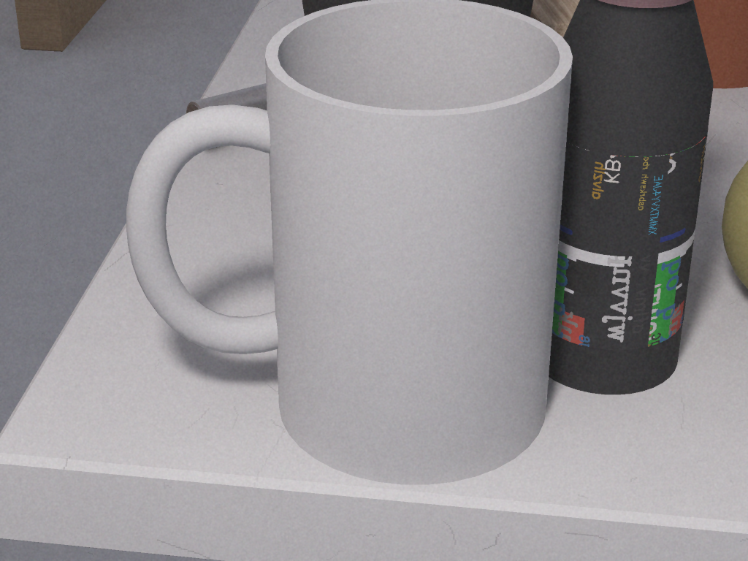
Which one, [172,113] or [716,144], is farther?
[172,113]

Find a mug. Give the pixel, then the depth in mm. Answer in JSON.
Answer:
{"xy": [392, 232], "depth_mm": 340}

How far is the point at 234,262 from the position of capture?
47.3 cm

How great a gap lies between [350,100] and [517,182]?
0.071 meters

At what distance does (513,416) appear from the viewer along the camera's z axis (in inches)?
14.89

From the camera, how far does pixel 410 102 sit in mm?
399

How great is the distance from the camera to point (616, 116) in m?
0.368

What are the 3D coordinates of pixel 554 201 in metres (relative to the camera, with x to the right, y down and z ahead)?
(0.044, -0.019, 0.358)

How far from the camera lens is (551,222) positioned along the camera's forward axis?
0.360 m

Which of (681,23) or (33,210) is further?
(33,210)

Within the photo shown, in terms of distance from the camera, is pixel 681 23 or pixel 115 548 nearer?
pixel 681 23

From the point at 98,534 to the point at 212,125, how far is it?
0.387 feet

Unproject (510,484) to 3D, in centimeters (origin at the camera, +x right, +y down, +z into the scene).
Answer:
(3.5, 5.2, 37.7)

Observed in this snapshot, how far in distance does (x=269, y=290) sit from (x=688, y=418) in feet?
0.445

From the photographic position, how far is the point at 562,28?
53.5cm

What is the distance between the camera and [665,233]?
1.269ft

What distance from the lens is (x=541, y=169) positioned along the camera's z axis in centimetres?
34.6

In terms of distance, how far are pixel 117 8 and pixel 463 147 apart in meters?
2.759
